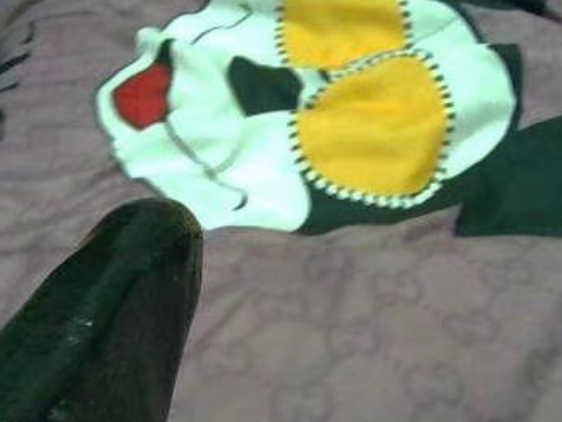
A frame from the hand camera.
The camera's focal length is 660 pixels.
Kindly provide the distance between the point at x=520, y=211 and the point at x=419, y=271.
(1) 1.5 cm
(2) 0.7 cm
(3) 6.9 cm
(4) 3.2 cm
3
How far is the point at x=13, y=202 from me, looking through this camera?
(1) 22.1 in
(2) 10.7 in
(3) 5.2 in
2
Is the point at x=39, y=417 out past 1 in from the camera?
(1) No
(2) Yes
2
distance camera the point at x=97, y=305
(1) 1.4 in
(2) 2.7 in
2
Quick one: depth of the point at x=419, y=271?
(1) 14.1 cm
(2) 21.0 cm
2
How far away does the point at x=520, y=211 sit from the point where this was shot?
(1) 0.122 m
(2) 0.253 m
2
